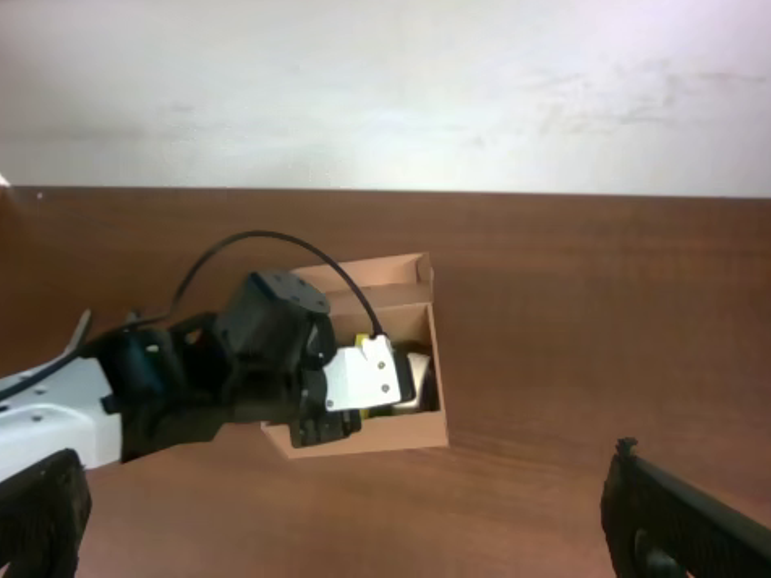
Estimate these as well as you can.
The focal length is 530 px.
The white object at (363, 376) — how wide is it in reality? Approx. 2.4 inches.
